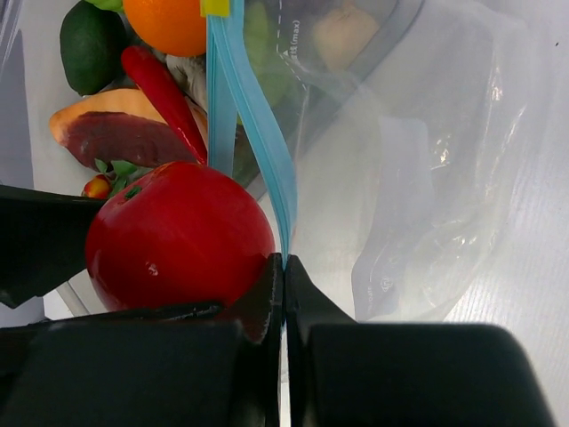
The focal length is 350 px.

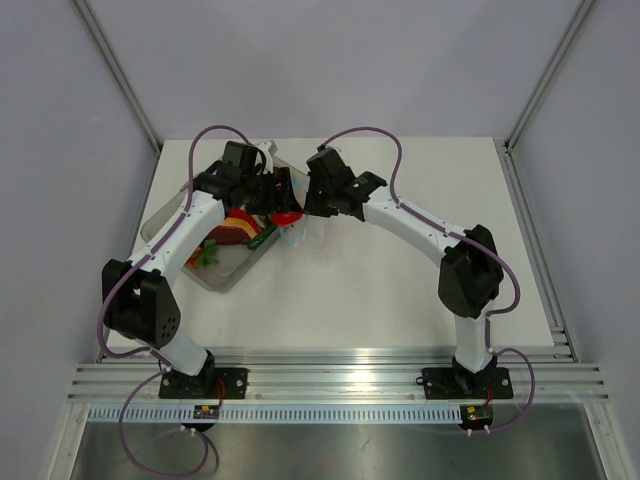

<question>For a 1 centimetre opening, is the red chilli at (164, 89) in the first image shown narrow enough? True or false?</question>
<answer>False.</answer>
